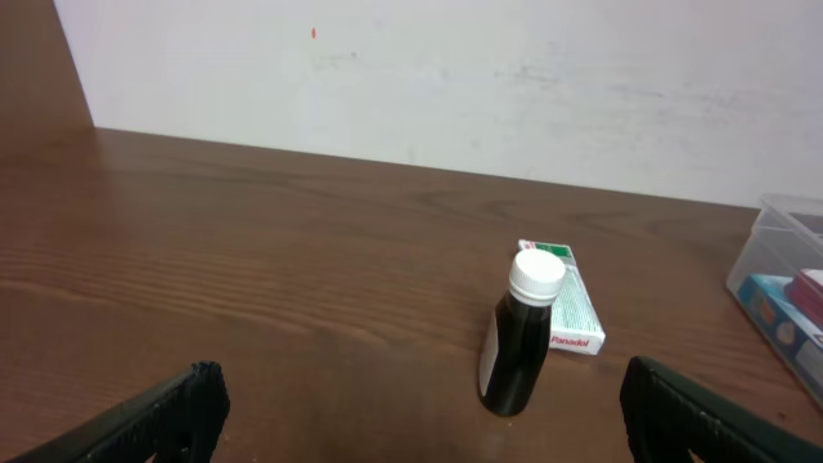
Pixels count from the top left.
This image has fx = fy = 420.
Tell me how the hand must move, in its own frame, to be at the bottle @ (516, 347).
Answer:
right: 60 mm, down: 98 mm, forward: 121 mm
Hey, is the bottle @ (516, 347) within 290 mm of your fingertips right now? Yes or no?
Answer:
yes
